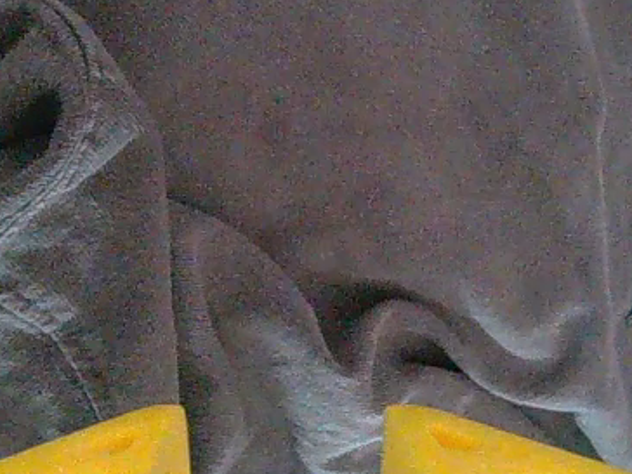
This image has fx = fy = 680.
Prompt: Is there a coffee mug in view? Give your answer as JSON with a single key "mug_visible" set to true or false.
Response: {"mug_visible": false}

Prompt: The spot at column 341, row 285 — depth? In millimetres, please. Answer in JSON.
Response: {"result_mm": 203}

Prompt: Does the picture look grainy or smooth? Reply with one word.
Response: Grainy

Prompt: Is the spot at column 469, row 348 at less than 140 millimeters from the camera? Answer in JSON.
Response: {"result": false}

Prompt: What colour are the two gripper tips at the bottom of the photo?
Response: The gripper tips are yellow.

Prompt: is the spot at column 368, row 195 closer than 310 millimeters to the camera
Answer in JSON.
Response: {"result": true}

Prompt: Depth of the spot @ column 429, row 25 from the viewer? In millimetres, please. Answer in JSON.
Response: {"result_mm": 188}

